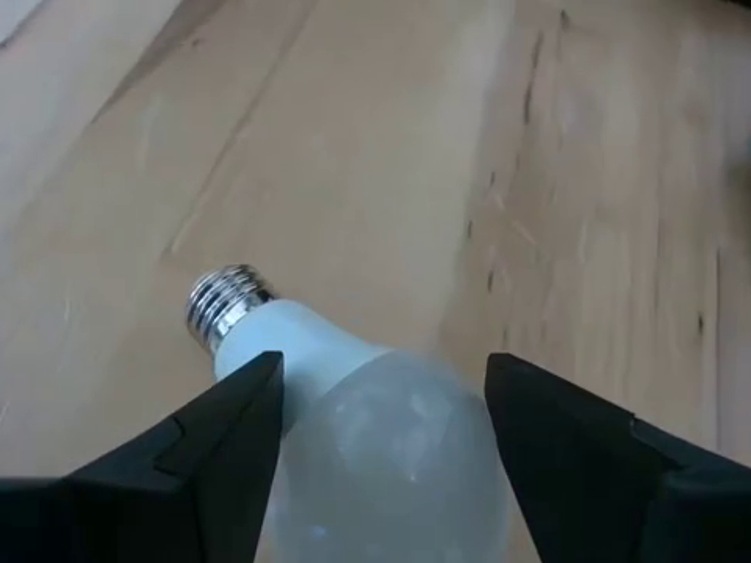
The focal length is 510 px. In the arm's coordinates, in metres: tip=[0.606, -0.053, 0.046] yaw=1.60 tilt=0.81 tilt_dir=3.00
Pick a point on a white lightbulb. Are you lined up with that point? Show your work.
White lightbulb: at (368, 430)
Spot straight below the gripper: (387, 373)
Offset right in the picture ≈ -0.004 m
Offset up in the picture ≈ -0.013 m
Picture right, in the arm's axes = (cos(yaw), sin(yaw)) = (cos(1.60), sin(1.60)) = (-0.029, 1.000)
Picture up, in the arm's axes = (-sin(yaw), cos(yaw)) = (-1.000, -0.029)
Move = offset right × picture right + offset up × picture up = -0.004 × (-0.029, 1.000) + (-0.013) × (-1.000, -0.029) = (0.013, -0.004) m
Goal = tip + move = (0.606, -0.053) + (0.013, -0.004) = (0.619, -0.057) m
Length of the move = √(0.013² + (-0.004)²) = 0.014 m
Lined up (within 0.02 m)? 0.014 < 0.02, so yes
